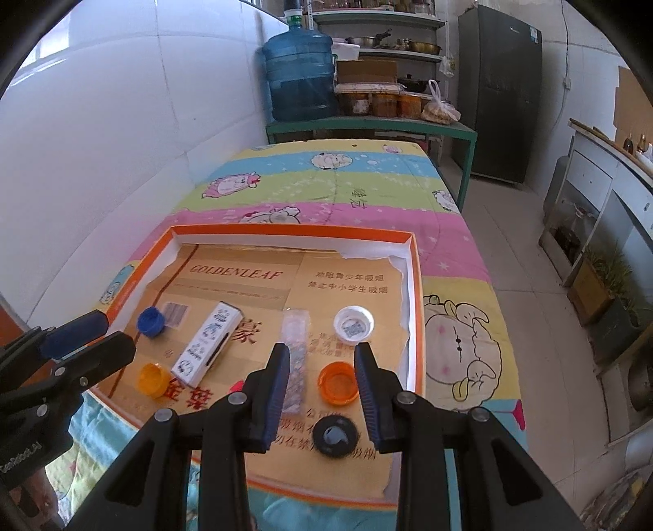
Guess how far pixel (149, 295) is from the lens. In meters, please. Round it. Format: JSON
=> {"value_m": 0.24}
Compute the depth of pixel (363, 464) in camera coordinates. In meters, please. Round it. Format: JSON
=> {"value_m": 0.13}
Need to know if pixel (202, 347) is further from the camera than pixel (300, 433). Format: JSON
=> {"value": true}
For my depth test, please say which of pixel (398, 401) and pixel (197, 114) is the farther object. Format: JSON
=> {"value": "pixel (197, 114)"}
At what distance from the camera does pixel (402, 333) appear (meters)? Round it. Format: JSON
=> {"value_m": 0.19}
